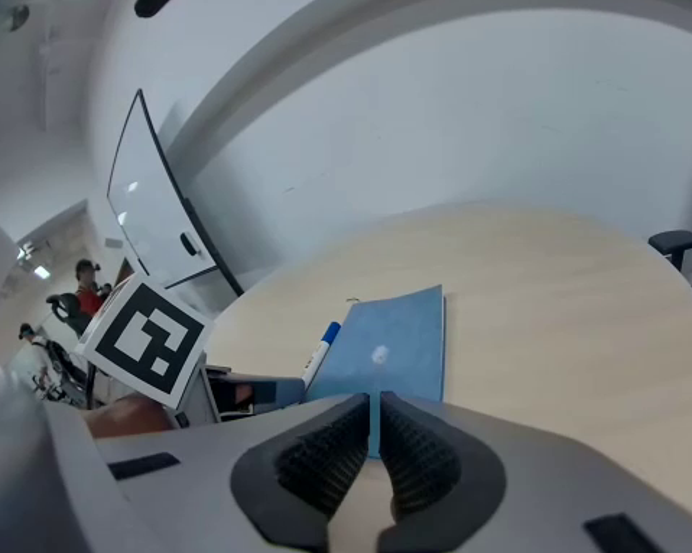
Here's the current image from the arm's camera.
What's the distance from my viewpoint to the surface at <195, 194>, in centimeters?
122.6 centimeters.
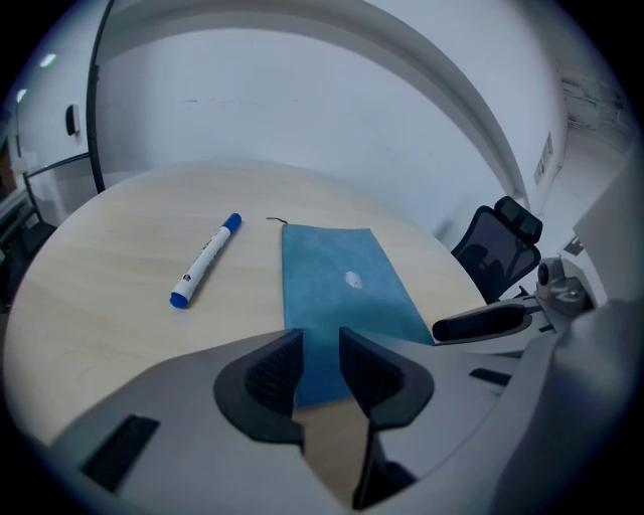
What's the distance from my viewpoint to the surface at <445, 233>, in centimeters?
112.6 centimeters.
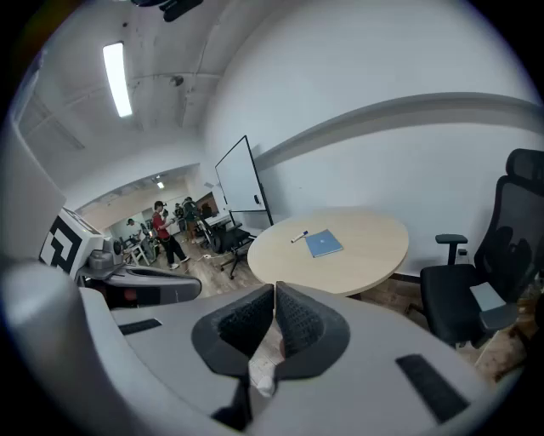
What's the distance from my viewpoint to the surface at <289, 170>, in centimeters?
146.1 centimeters.
